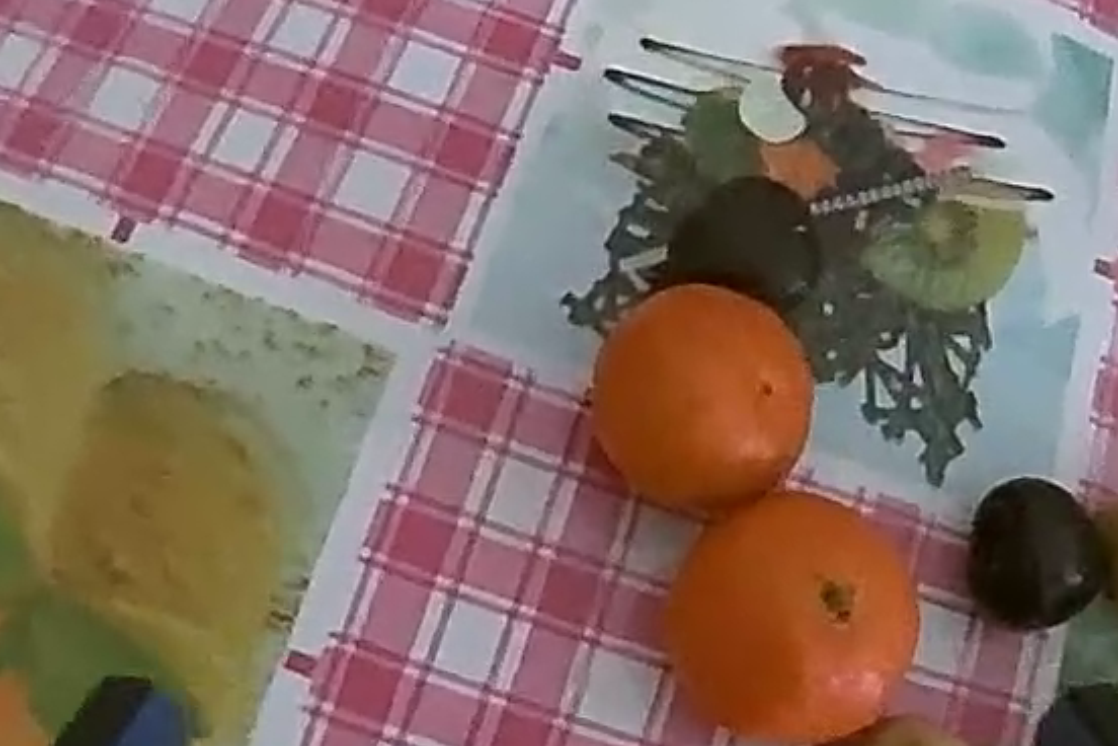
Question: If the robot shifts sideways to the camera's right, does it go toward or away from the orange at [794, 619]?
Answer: toward

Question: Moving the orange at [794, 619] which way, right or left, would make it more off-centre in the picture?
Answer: right

